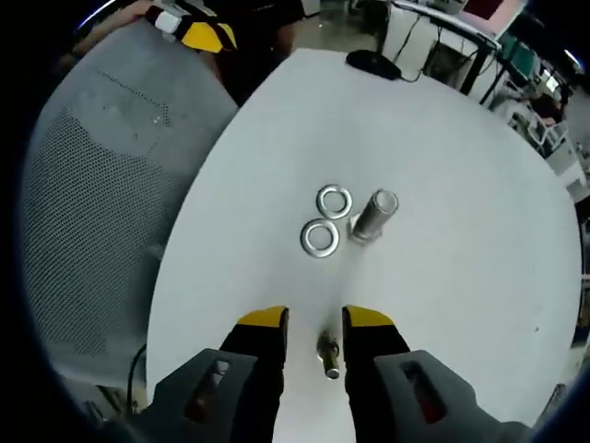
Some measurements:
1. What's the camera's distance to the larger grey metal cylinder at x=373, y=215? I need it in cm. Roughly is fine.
13 centimetres.
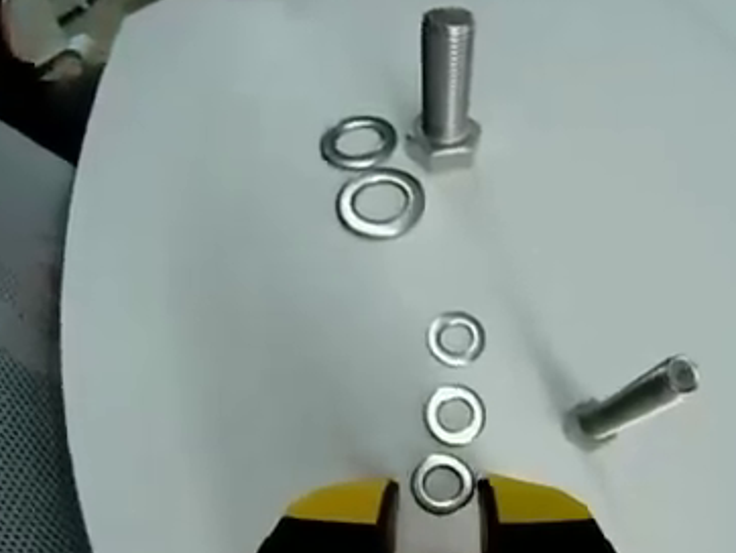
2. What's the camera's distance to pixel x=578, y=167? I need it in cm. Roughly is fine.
18 centimetres.
